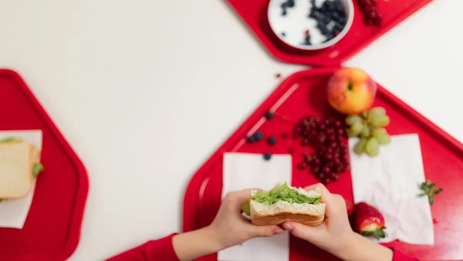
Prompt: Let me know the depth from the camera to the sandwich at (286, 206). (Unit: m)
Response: 0.569 metres

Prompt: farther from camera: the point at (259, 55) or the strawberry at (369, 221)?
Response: The point at (259, 55)

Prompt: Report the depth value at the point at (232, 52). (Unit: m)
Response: 0.813 metres

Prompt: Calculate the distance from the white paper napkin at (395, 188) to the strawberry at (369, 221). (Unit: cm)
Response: 7.5 centimetres

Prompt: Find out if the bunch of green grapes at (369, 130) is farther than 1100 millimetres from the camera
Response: No

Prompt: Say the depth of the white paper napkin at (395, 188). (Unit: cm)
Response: 71.3 centimetres

